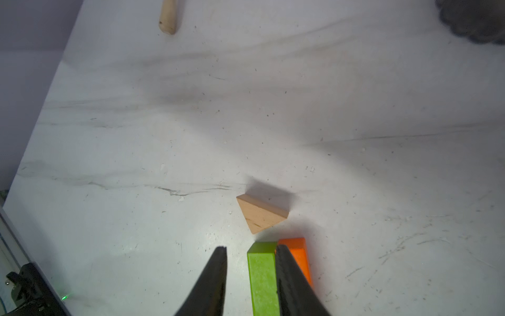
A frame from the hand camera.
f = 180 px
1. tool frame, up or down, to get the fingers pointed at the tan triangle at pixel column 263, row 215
Down
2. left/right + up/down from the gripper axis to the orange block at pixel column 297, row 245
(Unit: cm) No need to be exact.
Right by 5 cm; down by 7 cm
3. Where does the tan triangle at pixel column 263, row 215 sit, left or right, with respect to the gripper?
Right
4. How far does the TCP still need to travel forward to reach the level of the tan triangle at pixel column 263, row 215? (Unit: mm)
About 75 mm
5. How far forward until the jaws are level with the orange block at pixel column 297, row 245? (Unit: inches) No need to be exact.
About 2 in
